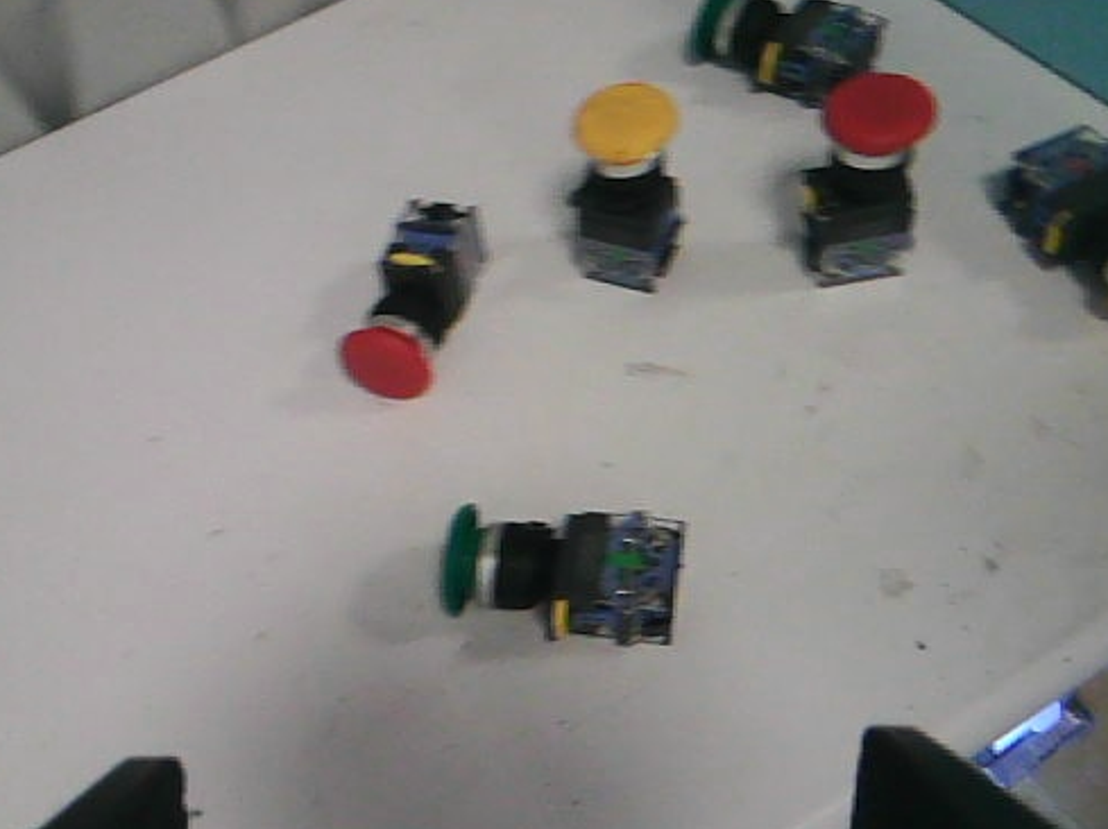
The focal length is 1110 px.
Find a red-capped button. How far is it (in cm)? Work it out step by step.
Pixel: (875, 112)
Endpoints: (823, 114), (934, 114)
Apparent size = 934 - 823 = 111 px
Physical size ≈ 3.6 cm
Distance from the camera = focal length · physical size / apparent size = 1110 · 3.6 / 111 = 36.0 cm
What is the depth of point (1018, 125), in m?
0.46
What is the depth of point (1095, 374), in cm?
39.6
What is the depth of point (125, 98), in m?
0.56
